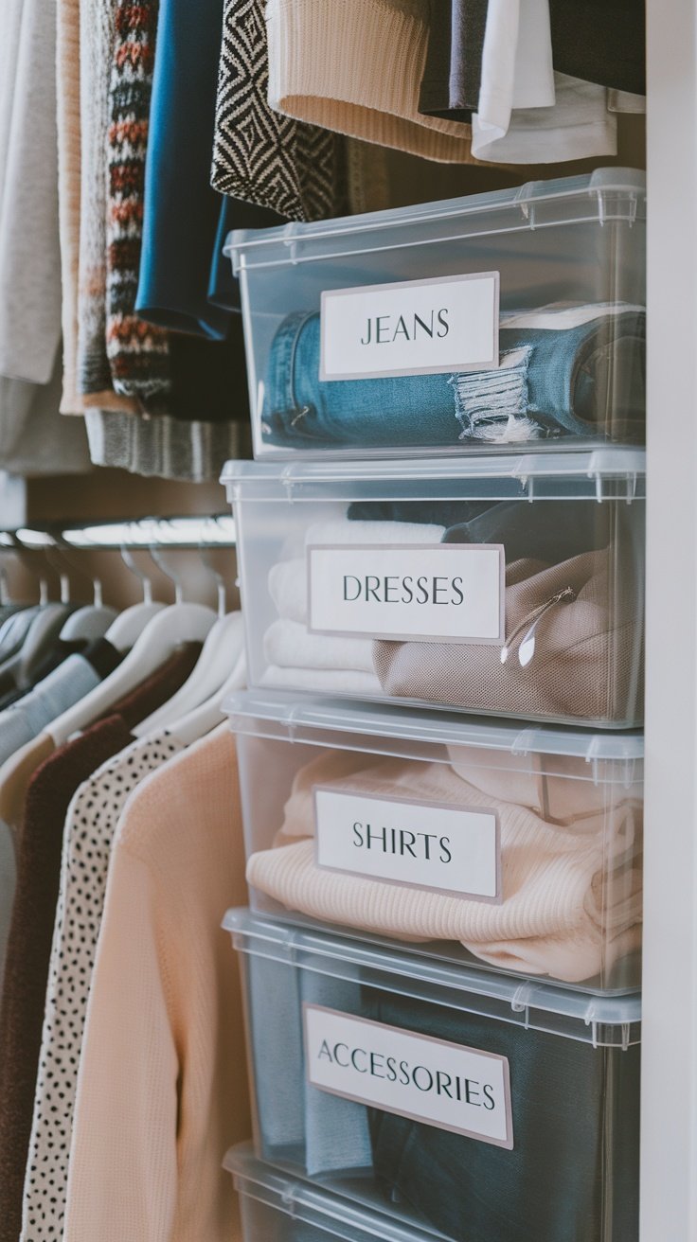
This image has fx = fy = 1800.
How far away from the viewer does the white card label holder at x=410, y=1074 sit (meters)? That's 1.429 m.
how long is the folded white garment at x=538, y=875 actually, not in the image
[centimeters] Around 29.6 cm, longest side.
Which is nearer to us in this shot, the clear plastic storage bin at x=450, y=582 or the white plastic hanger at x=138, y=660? The clear plastic storage bin is closest.
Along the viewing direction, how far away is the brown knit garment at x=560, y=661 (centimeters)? Around 134.1 cm.
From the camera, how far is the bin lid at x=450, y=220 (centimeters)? I'd estimate 138.9 cm.
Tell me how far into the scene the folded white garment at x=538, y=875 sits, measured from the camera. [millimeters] That's 1349 mm.
